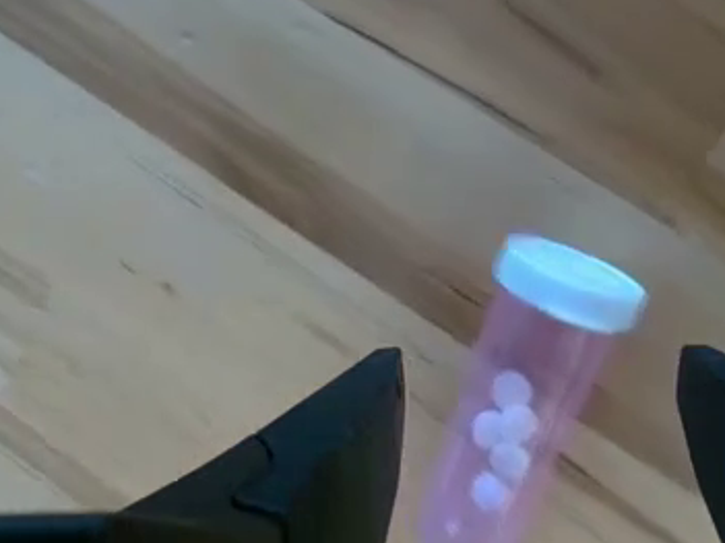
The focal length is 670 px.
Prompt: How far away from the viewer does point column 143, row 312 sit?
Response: 17.7 cm.

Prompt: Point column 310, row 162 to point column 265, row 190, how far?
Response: 1.3 cm.

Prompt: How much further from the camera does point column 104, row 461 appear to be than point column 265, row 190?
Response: 3.2 cm.

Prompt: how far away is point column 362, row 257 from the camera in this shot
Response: 15.1 cm.

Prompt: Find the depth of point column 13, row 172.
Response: 18.5 cm.

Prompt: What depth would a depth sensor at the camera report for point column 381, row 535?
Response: 9.2 cm.

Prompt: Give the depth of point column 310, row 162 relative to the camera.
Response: 15.2 cm.

